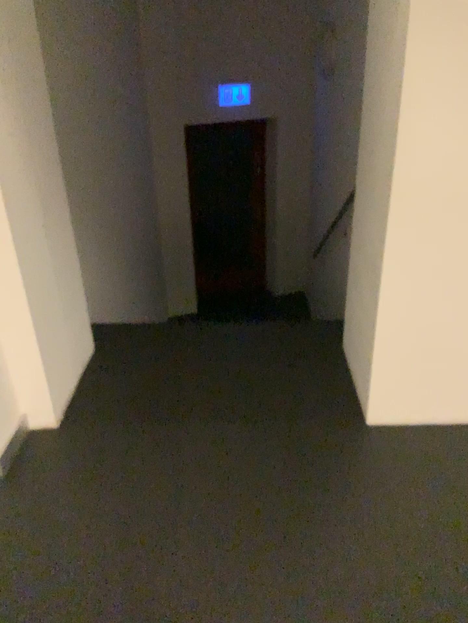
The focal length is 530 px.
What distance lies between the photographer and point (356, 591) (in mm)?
1441

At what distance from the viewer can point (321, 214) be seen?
4.93 m

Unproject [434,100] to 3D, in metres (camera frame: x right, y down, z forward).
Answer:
(0.58, -0.60, 1.53)

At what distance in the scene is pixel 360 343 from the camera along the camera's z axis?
2197mm

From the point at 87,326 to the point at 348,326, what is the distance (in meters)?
1.36

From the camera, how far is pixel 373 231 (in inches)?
77.4

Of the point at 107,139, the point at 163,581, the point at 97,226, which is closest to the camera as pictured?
the point at 163,581

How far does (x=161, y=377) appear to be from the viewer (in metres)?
2.40

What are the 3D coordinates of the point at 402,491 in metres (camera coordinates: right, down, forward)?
(0.57, 0.63, 1.76)

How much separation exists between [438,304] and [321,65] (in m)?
3.37

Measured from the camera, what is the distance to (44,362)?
199 cm

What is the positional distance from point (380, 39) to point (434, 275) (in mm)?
808

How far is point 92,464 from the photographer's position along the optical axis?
1.91m

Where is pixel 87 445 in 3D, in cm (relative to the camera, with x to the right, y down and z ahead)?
(-55, 54, 200)

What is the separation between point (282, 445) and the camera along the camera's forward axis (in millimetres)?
1974

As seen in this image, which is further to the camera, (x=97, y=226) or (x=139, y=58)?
(x=139, y=58)

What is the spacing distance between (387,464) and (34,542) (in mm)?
1203

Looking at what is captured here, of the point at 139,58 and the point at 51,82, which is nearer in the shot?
the point at 51,82

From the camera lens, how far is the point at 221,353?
8.46 feet

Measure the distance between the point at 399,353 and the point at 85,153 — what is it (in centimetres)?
219

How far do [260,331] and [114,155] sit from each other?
78.7 inches

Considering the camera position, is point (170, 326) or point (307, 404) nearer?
point (307, 404)

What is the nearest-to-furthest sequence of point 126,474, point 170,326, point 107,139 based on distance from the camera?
1. point 126,474
2. point 170,326
3. point 107,139
